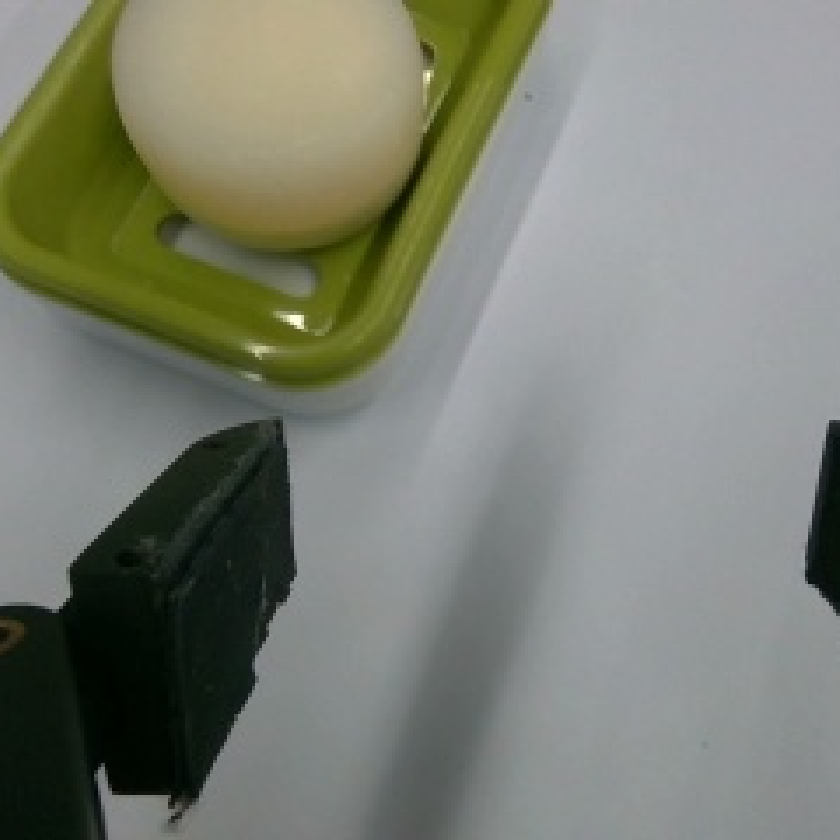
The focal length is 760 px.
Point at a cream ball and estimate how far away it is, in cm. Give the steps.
Location: (267, 110)
Edge pixels: (124, 126), (428, 126)
Apparent span = 428 − 124 = 304 px
Real span ≈ 6.4 cm
Depth = focal length × real span / apparent span = 760 × 6.4 / 304 = 16.0 cm
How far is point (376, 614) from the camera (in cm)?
16.9
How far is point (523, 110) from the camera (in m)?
0.207
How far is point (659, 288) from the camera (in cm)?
19.5
